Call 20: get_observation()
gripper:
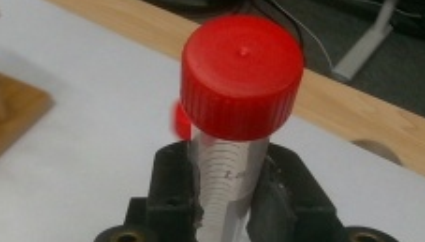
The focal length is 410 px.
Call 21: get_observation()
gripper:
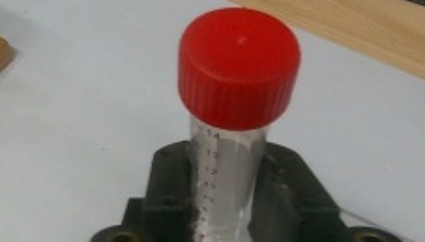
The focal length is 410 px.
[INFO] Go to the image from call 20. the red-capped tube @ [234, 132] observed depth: 2.2 inches
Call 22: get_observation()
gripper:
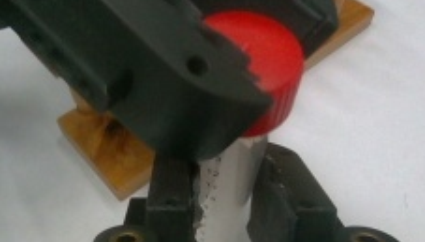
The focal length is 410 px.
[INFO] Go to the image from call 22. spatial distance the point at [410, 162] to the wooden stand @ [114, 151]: 7.0 inches
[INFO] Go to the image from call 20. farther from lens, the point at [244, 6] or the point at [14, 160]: the point at [244, 6]
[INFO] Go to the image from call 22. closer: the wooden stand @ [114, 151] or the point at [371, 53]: the wooden stand @ [114, 151]
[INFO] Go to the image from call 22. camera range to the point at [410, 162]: 10.0 inches
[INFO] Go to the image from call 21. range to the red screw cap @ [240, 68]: 2.3 inches
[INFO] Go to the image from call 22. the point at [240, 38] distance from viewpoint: 2.7 inches
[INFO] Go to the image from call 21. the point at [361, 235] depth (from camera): 2.9 inches
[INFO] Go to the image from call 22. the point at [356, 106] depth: 11.1 inches
